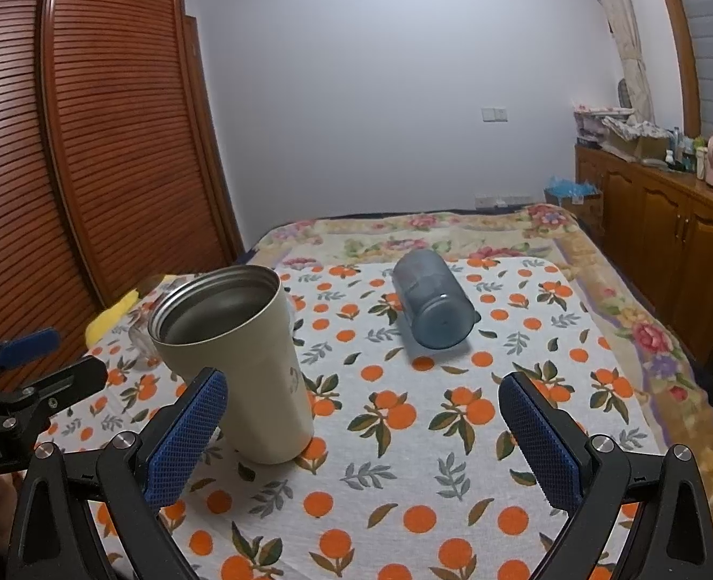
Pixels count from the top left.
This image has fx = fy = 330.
Query: Is distance camera to the spot at (232, 472) smaller than 10 centimetres? Answer in JSON.
Result: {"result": false}
Query: Is there a blue cup in view? Answer in JSON.
Result: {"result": true}
Query: Looking at this photo, what's the depth of the spot at (412, 274)? In cm, please. Answer in JSON.
Result: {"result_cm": 33.4}
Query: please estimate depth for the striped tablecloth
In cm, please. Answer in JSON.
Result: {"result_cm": null}
Query: Compared with the orange-print tablecloth at (426, 457), is the spot at (549, 145) farther from the camera? Answer in JSON.
Result: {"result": true}
